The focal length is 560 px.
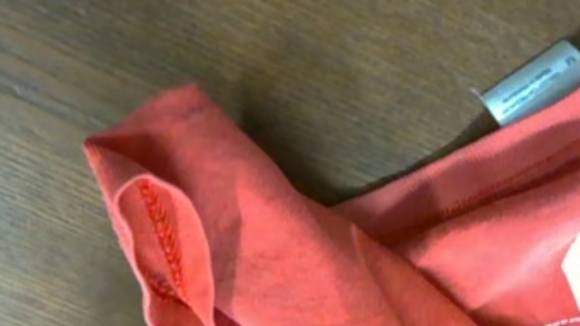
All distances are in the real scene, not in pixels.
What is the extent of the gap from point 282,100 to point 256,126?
0.012 m

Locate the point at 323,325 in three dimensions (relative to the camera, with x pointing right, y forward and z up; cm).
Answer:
(0.9, 15.9, -4.6)

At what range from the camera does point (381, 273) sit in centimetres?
17.5

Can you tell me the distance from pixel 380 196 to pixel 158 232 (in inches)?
3.12

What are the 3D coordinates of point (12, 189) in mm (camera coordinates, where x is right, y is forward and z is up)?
(-94, 186, -9)

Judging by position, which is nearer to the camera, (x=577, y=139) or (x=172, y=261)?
(x=172, y=261)

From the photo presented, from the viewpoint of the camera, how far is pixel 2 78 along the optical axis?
18.0cm

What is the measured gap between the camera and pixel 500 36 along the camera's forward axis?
0.187 metres

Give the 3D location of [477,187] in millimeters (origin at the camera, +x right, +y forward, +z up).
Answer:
(65, 193, -9)

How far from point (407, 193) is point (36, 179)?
126 millimetres

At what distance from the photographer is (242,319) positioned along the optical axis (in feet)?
0.513

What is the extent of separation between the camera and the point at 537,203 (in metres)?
0.184

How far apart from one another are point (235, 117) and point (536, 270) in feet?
0.376

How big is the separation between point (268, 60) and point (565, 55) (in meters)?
0.099

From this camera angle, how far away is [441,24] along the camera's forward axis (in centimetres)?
18.5

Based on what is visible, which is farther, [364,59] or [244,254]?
[364,59]

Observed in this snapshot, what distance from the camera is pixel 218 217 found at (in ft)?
0.510

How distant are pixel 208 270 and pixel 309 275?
1.14 inches

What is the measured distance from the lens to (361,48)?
0.606 ft

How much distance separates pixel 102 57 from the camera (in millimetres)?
180

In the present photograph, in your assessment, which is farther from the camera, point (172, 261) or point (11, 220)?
point (11, 220)
